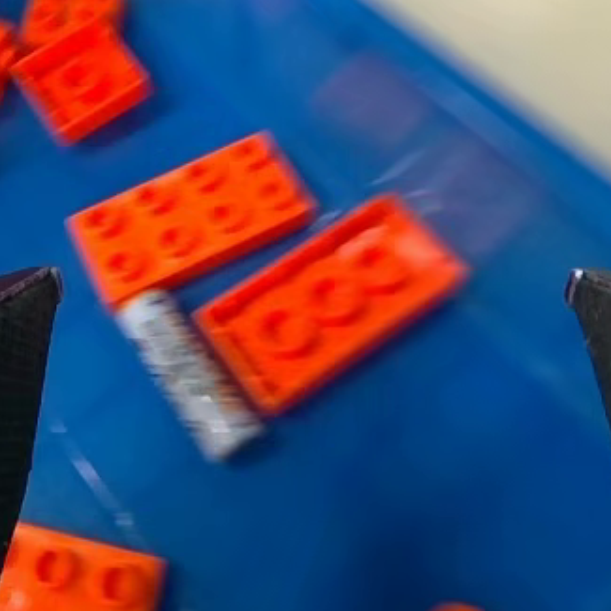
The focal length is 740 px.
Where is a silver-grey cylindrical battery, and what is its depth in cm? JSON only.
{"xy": [203, 395], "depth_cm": 17.5}
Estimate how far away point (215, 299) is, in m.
0.20
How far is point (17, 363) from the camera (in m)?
0.09
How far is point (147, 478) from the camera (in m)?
0.18
